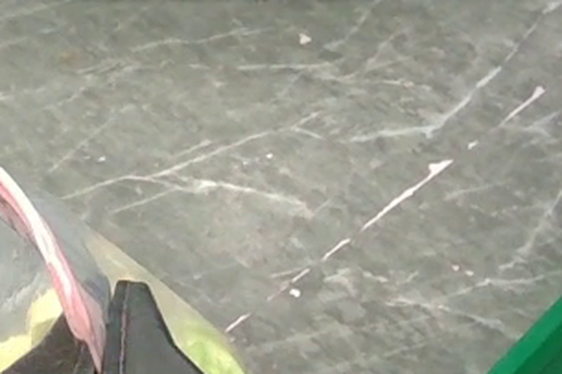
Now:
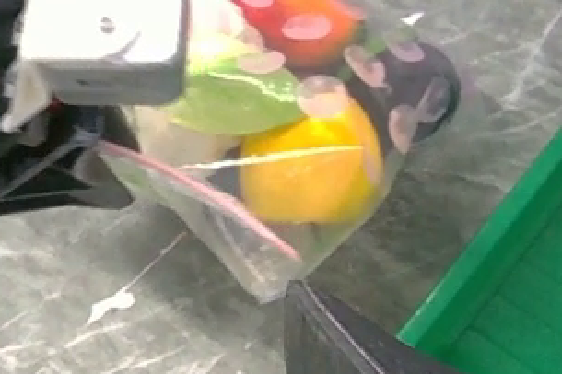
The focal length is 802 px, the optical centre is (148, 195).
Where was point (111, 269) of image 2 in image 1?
hidden
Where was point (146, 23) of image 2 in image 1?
moved
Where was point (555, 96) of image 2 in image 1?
out of view
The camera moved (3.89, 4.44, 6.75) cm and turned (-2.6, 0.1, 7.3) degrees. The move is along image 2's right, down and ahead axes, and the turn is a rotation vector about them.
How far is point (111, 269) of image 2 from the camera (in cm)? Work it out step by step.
Same point in image 1: hidden, so can't triangulate
Depth ≈ 53.2 cm
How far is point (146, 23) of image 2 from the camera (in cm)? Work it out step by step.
Same point in image 1: it moved, so can't triangulate
Depth ≈ 22.7 cm
